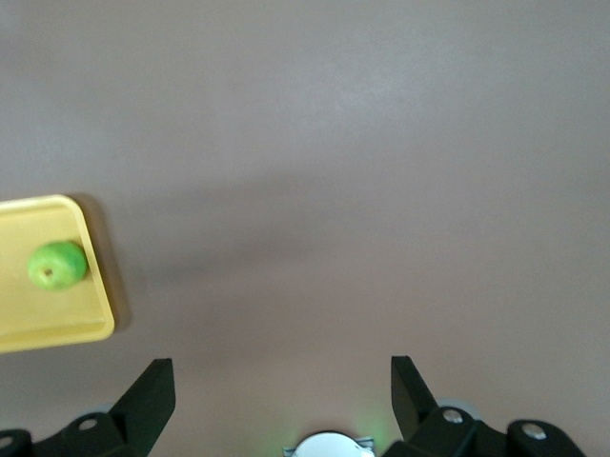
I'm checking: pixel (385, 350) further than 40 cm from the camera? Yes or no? Yes.
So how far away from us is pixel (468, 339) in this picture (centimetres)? 68.7
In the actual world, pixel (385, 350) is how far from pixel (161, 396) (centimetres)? 61.5
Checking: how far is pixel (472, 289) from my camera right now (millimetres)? 661
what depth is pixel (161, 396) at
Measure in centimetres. 13.7
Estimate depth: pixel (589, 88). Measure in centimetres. 57.1
